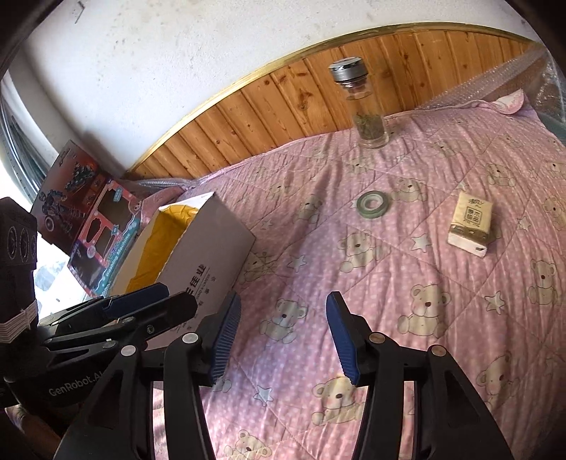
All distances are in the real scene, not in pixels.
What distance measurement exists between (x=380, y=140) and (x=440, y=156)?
5.23 inches

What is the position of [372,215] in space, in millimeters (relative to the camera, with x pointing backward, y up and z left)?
(-290, 34, -127)

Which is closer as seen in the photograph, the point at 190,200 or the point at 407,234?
the point at 407,234

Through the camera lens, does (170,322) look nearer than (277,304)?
Yes

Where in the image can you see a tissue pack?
[471, 228]

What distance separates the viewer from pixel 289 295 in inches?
11.31

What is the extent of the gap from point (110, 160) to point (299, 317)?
42.57 inches

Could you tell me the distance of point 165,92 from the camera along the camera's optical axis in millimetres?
480

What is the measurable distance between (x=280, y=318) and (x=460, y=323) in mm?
219

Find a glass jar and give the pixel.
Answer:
(366,113)

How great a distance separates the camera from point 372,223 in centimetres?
28.9

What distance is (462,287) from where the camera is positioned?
0.570ft

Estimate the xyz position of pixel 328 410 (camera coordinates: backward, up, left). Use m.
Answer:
(-0.171, -0.176, -0.047)

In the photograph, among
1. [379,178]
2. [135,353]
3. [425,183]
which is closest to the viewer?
[135,353]

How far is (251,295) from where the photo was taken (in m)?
0.319

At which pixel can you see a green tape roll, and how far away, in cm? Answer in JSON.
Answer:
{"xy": [372, 204], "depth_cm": 30.6}

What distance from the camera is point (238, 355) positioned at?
10.35 inches

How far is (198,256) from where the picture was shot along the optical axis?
0.950ft

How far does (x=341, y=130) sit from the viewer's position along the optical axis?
49.4cm

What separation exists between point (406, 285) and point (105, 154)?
1184 mm
